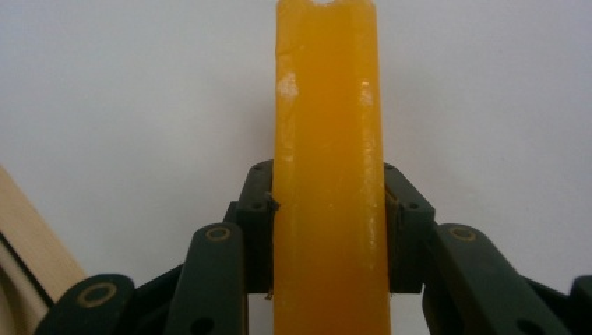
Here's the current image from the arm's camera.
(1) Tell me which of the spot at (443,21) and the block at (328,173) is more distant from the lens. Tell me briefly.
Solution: The spot at (443,21) is more distant.
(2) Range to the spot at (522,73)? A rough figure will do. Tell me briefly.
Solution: Its depth is about 16 cm.
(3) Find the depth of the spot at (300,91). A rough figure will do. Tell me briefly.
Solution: 8 cm or so.
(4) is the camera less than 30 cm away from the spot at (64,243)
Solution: Yep
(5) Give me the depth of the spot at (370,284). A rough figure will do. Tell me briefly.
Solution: Close to 8 cm.
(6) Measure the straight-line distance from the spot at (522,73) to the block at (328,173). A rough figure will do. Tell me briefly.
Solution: Roughly 14 cm.
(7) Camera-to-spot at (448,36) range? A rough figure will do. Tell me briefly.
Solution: Roughly 16 cm from the viewpoint.
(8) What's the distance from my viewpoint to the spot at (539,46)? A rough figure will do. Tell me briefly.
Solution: The camera is 16 cm from the spot at (539,46).
